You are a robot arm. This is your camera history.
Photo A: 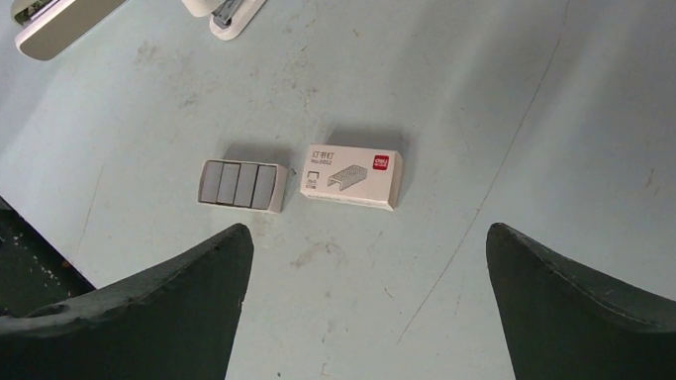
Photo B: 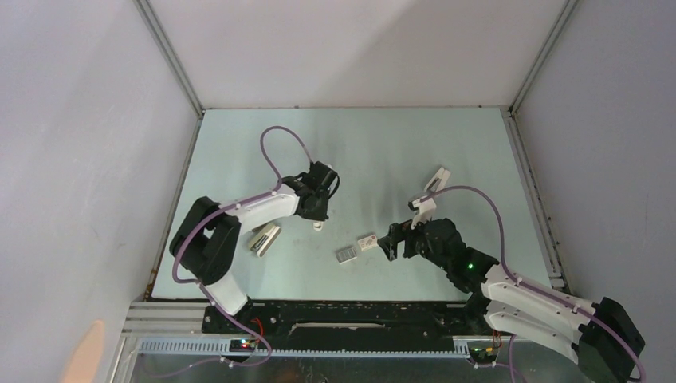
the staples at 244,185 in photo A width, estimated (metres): 0.029
